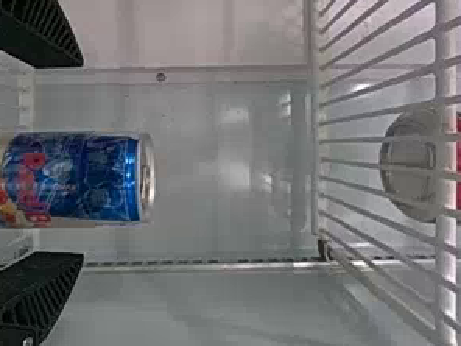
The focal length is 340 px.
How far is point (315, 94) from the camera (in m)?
0.323
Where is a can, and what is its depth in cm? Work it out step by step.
Location: (70, 178)
Opposite edges: (37, 133), (39, 226)
Apparent size = √((39 - 37)² + (226 - 133)²) = 93 px
Real size ≈ 4.9 cm
Depth = focal length · real size / apparent size = 340 · 4.9 / 93 = 17.9 cm
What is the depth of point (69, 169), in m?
0.165
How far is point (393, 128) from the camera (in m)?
0.204
